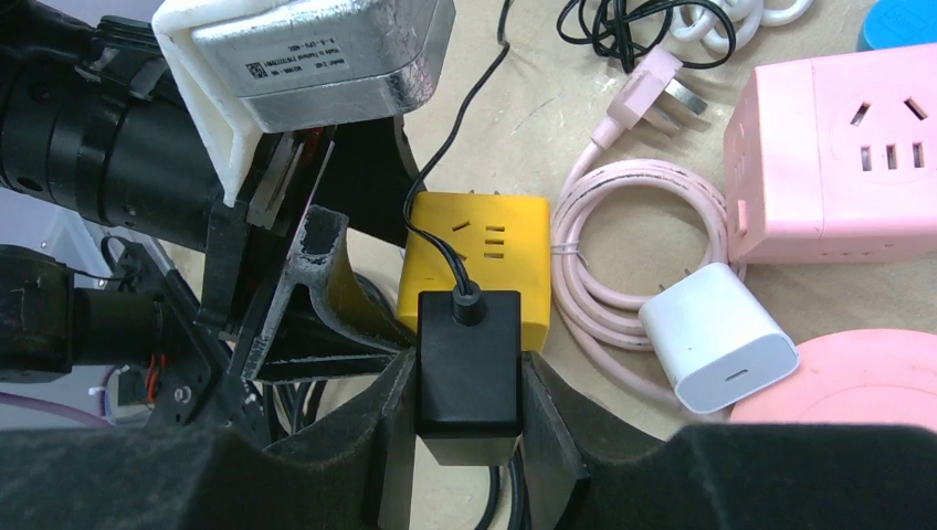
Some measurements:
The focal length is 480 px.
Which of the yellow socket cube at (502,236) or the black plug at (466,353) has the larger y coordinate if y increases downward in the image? The black plug.
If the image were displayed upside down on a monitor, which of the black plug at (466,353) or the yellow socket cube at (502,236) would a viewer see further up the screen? The black plug.
